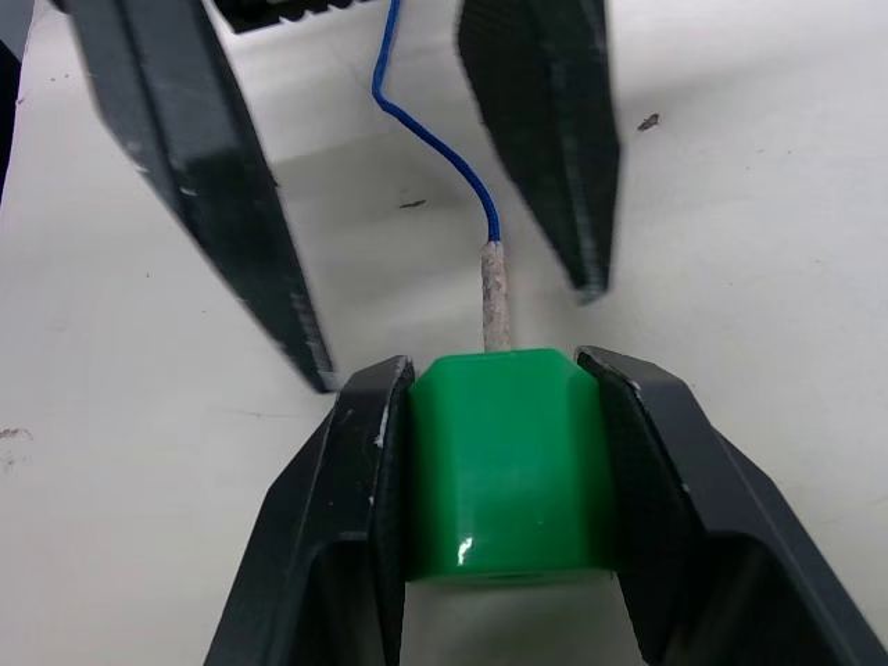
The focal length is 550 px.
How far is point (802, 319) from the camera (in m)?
0.099
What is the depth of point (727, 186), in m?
0.115
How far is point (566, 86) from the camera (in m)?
0.074
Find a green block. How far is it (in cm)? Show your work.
Pixel: (507, 465)
Edges: (509, 353), (513, 576)
Span in the image = sqrt((513 - 509)^2 + (576 - 353)^2) = 223 px
True span ≈ 3.0 cm
Distance from the camera = focal length * true span / span in the image = 550 * 3.0 / 223 = 7.4 cm
